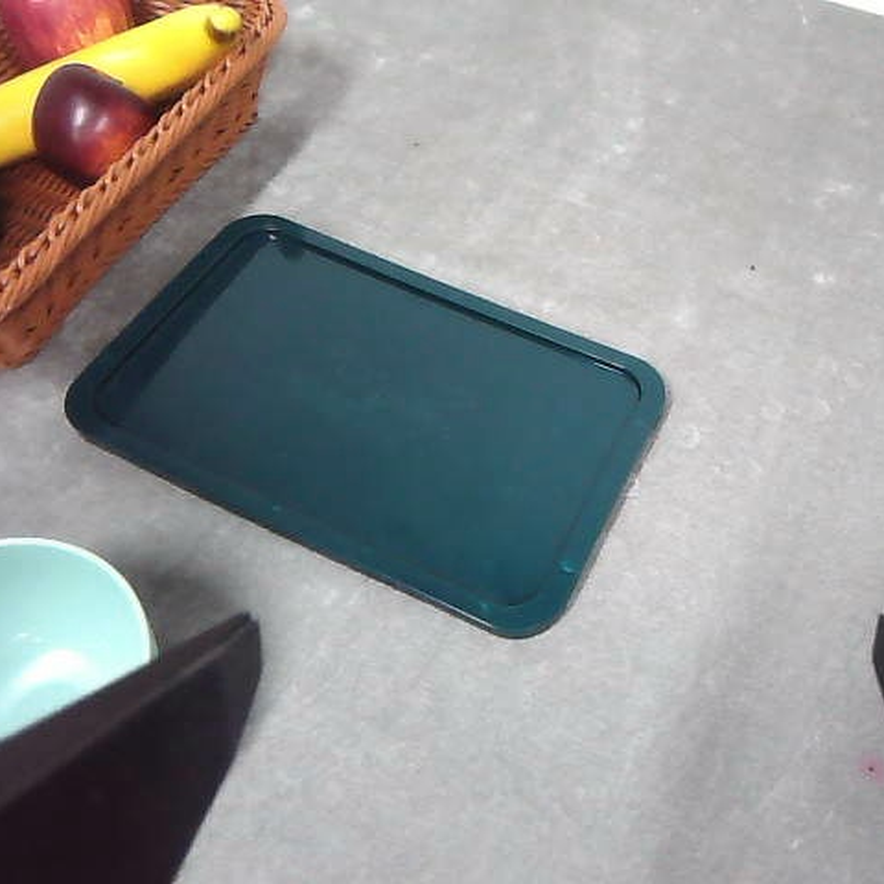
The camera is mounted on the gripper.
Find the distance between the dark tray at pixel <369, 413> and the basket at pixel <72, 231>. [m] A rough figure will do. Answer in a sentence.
The segment joining the dark tray at pixel <369, 413> and the basket at pixel <72, 231> has a length of 0.16 m.
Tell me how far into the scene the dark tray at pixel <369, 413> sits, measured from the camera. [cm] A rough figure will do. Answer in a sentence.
Measured from the camera, the dark tray at pixel <369, 413> is 42 cm away.
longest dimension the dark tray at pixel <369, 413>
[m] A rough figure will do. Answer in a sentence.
A ruler laid along the dark tray at pixel <369, 413> would read about 0.27 m.
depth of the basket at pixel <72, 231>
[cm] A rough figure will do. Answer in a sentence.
The range from the camera to the basket at pixel <72, 231> is 40 cm.
